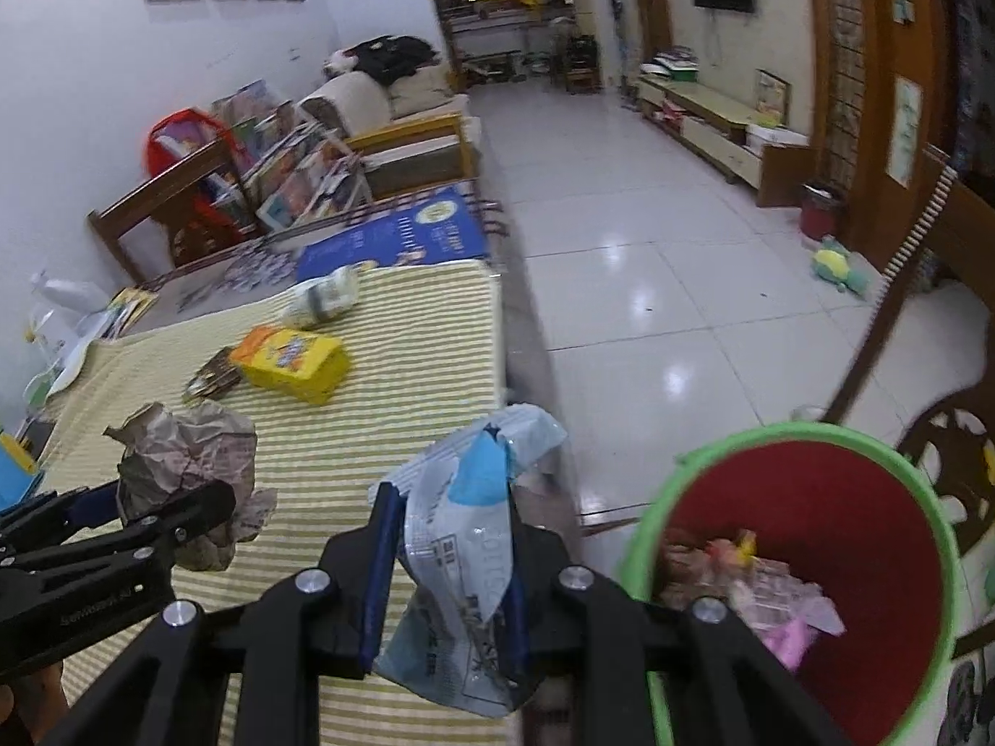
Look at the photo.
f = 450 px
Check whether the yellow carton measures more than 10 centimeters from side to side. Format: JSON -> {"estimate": false}
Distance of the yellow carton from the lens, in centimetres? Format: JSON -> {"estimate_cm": 39.0}
